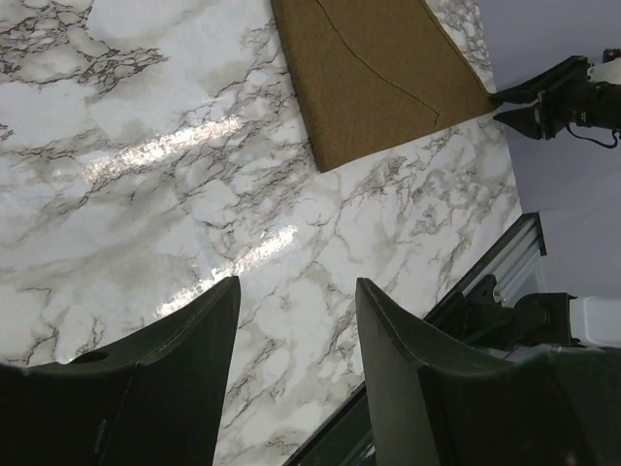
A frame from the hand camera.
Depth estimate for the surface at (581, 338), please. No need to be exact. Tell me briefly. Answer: Along the camera's viewing axis, the surface at (581, 338) is 44 centimeters out.
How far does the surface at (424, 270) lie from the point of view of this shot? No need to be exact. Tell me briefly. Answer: Looking through the camera, the surface at (424, 270) is about 52 centimeters away.
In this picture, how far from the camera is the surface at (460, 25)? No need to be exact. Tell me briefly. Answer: The distance from the camera to the surface at (460, 25) is 58 centimeters.
